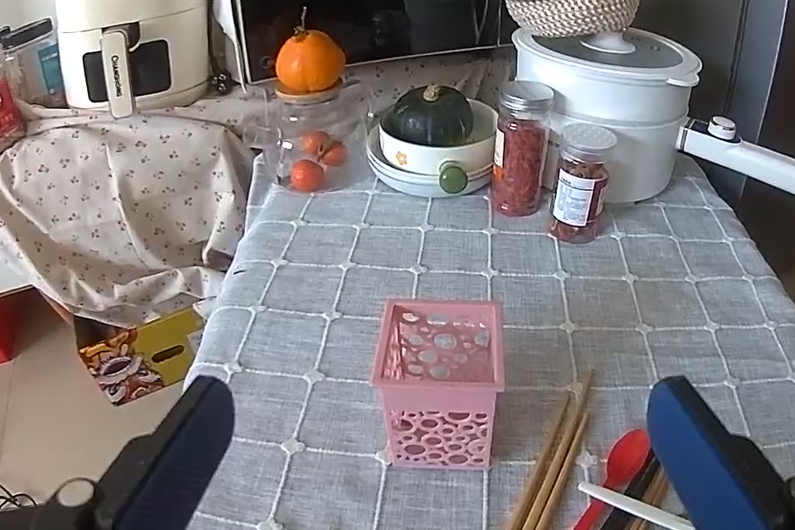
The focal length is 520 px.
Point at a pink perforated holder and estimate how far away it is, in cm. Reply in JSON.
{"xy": [440, 353], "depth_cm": 36.3}
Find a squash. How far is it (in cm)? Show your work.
Location: (435, 112)
Edge pixels: (385, 115), (472, 115)
Apparent size = 472 − 385 = 87 px
Real size ≈ 10.4 cm
Depth = focal length × real size ÷ apparent size = 520 × 10.4 ÷ 87 = 62.2 cm
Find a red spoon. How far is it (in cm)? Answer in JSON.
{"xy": [628, 452], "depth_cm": 33.6}
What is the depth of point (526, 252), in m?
0.539
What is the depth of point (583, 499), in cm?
31.5
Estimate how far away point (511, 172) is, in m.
0.563
